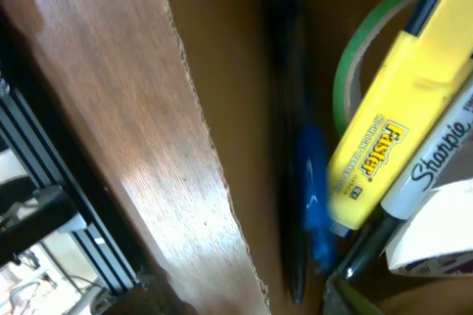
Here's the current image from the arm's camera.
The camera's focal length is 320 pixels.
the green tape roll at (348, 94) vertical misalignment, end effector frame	up 4.8 cm
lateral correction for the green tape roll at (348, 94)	right
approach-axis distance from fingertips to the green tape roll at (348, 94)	5.4 cm
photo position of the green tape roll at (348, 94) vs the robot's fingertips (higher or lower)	higher
